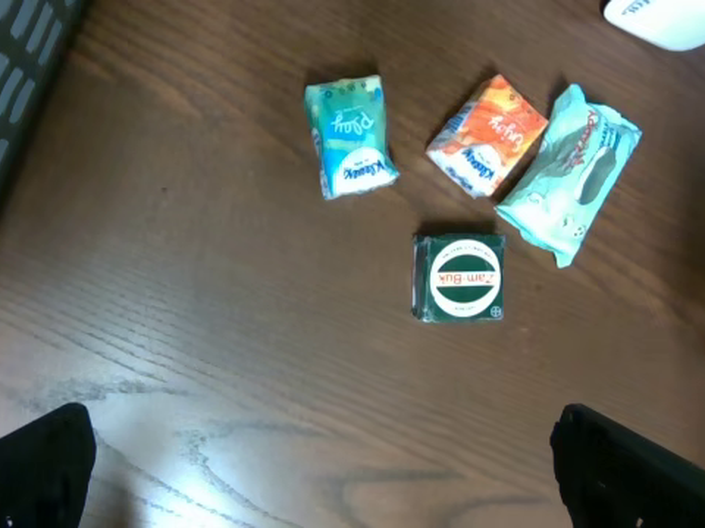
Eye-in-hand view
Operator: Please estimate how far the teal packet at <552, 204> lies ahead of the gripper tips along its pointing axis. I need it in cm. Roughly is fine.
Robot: approx. 25 centimeters
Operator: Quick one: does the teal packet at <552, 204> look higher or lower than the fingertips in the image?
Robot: higher
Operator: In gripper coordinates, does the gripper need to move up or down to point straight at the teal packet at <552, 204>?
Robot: down
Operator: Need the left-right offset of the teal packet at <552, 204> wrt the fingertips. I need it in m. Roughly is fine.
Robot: right: 0.17 meters
